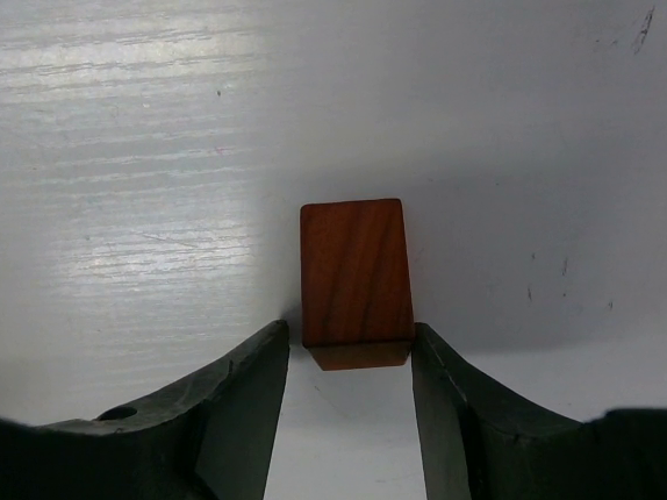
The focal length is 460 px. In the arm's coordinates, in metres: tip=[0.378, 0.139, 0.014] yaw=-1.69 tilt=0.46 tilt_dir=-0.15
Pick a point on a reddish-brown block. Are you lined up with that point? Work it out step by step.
Reddish-brown block: pixel (357, 299)
Where the gripper would land: (348, 333)
Offset right in the picture ≈ 0.003 m
Offset up in the picture ≈ 0.019 m
Picture right, in the arm's axes = (cos(yaw), sin(yaw)) = (cos(-1.69), sin(-1.69)) = (-0.119, -0.993)
Picture up, in the arm's axes = (-sin(yaw), cos(yaw)) = (0.993, -0.119)
Move = offset right × picture right + offset up × picture up = 0.003 × (-0.119, -0.993) + 0.019 × (0.993, -0.119) = (0.019, -0.005) m
New position = tip + move = (0.378, 0.139) + (0.019, -0.005) = (0.397, 0.134) m
Length of the move = √(0.019² + (-0.005)²) = 0.01965 m
Lined up (within 0.02 m)? 0.01965 < 0.02, so yes
